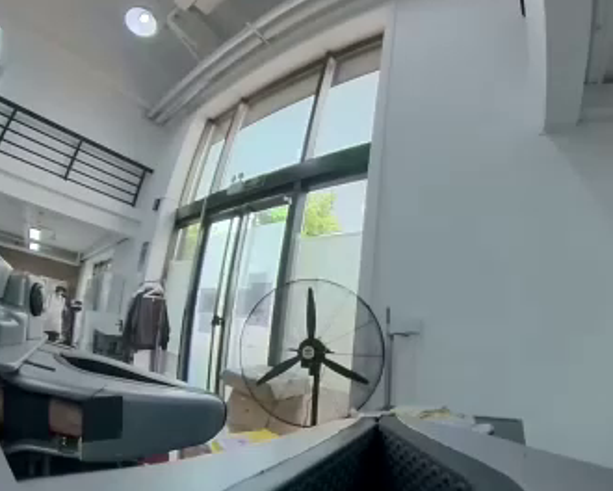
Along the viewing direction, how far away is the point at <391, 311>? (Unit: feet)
4.8 ft.

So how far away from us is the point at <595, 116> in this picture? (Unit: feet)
3.3 ft.

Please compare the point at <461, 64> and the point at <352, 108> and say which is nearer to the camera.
The point at <461, 64>.

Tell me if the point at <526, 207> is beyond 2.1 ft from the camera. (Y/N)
Y.

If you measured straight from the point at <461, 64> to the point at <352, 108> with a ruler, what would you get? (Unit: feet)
3.8 ft.

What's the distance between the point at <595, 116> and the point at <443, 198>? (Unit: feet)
3.5 ft.

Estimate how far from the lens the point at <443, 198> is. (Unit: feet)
4.9 ft.

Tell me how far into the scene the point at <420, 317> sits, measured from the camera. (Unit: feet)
4.5 ft.

